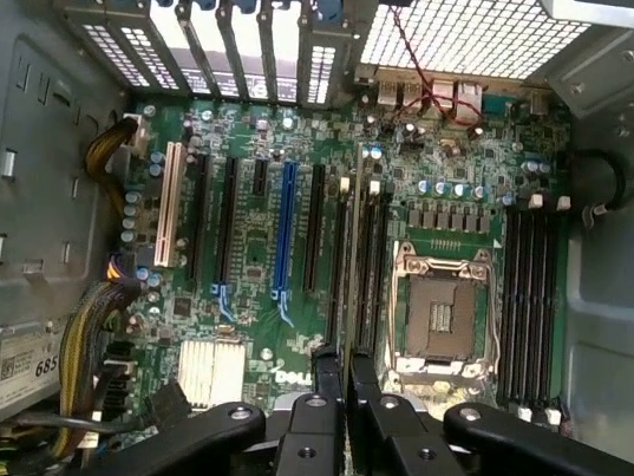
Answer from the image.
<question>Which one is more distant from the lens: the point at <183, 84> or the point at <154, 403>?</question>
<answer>The point at <183, 84></answer>
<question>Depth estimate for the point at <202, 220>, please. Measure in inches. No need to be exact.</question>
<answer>~13 inches</answer>
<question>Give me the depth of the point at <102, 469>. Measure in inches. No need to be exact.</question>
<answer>~3 inches</answer>
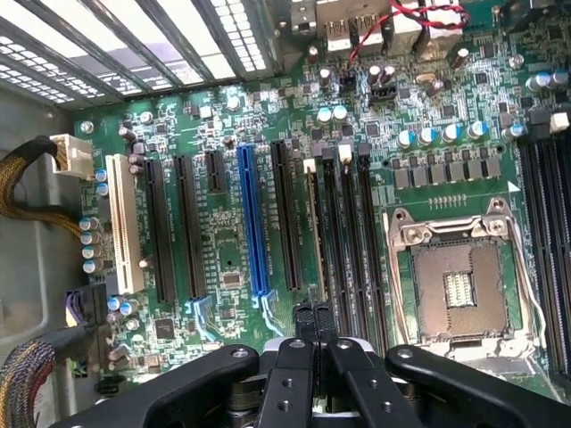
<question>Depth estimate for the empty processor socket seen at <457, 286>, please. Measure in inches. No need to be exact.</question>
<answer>~8 inches</answer>
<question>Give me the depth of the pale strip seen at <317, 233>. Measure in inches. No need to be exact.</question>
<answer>~8 inches</answer>
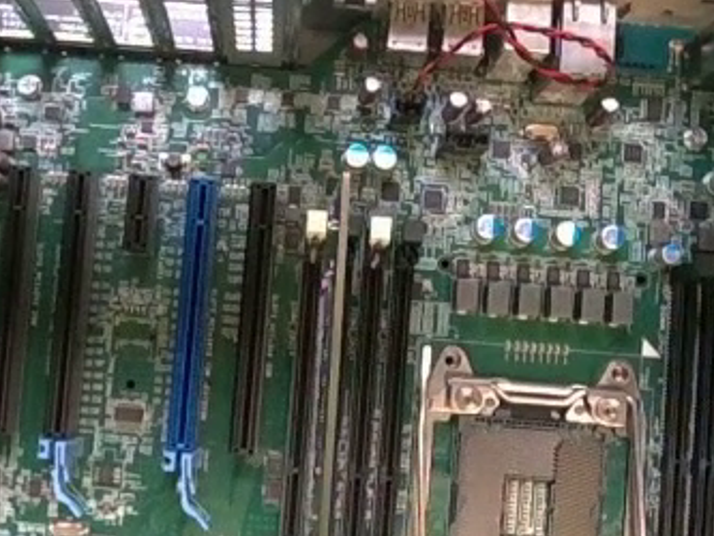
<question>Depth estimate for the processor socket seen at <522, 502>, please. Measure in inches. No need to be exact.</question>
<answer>~11 inches</answer>
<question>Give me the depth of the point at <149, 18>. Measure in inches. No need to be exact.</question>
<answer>~10 inches</answer>
